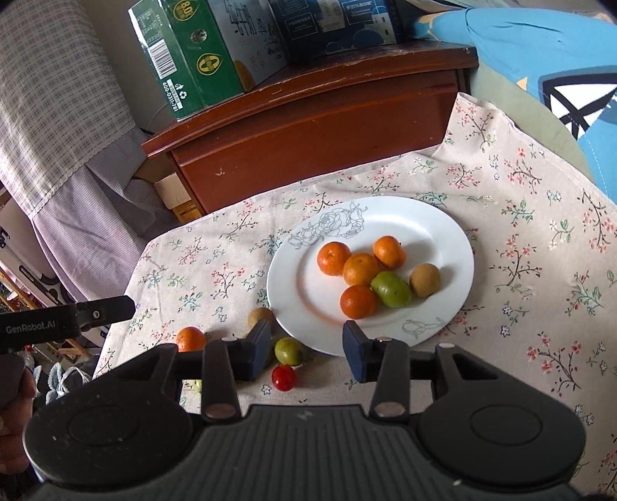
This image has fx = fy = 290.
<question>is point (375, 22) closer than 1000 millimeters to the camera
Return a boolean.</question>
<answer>True</answer>
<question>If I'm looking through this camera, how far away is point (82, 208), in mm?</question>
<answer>About 478 millimeters.</answer>
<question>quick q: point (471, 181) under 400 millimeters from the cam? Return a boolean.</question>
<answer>True</answer>
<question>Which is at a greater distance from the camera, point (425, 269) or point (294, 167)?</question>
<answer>Point (294, 167).</answer>
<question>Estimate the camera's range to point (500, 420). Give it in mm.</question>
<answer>About 45 millimeters.</answer>
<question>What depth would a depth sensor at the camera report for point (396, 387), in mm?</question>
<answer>About 66 millimeters.</answer>
